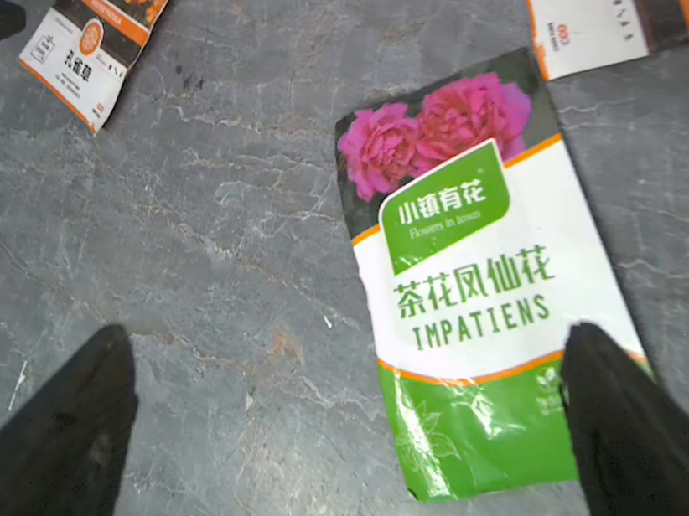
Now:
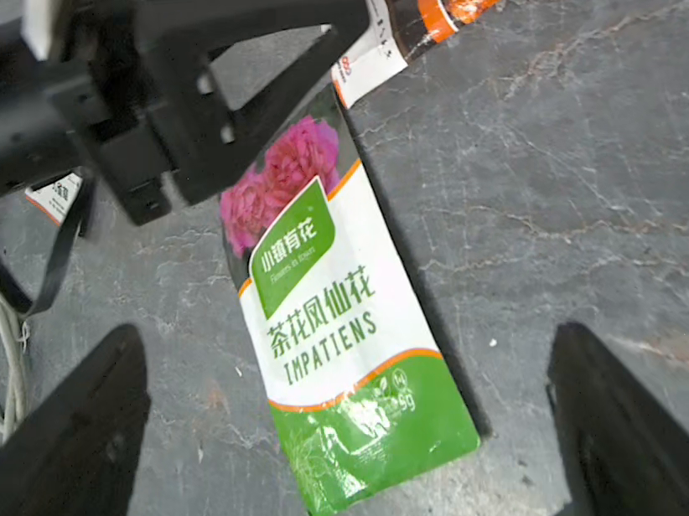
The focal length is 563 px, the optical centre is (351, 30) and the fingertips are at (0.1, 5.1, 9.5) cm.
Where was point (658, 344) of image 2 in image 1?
out of view
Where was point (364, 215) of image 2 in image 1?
[552, 194]
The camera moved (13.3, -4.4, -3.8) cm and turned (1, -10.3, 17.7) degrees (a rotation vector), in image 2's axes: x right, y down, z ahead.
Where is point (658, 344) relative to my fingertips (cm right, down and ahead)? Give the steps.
Match in image 1: out of view, so can't triangulate
Depth by eye ≈ 17.1 cm
Right of the camera ≈ 9.4 cm
Down from the camera ≈ 8.9 cm
Offset = (right, down, depth) − fingertips = (9.4, 8.9, 17.1) − (0.1, 5.1, 9.5) = (9.3, 3.8, 7.6) cm
Between the fingers? no
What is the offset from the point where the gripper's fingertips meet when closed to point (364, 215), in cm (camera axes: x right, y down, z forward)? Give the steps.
Match in image 1: (552, 194)
Lens distortion: small
With the camera's turn undone = (552, 194) rotated by (-1, 10.3, -17.7) degrees = (723, 128)
Shift in x = 723 − 364 = 359 px
Pixels from centre = 723 − 351 = 372 px
Depth = (focal length × move right − pixels from centre × move ahead) / shift = (563 × 13.3 − 372 × (-3.8)) / 359 = (7487.9 − (-1413.6)) / 359 = 8901.5 / 359 = 24.8 cm
Right of the camera ≈ 0.6 cm
Down from the camera ≈ 7.6 cm
Offset = (right, down, depth) − fingertips = (0.6, 7.6, 24.8) − (0.1, 5.1, 9.5) = (0.5, 2.5, 15.3) cm
Between the fingers? no
